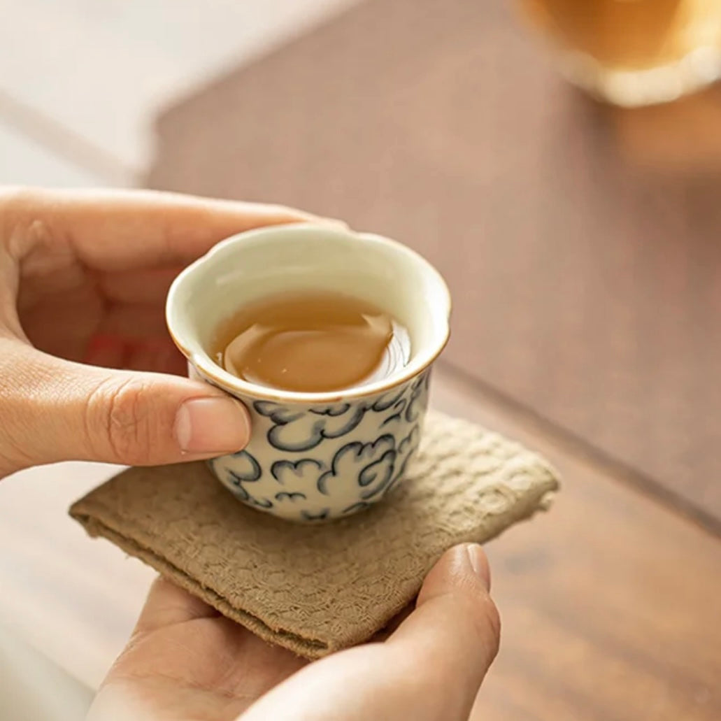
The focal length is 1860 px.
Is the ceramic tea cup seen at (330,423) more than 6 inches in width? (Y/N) N
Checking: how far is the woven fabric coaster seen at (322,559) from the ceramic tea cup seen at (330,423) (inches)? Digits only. 1.8
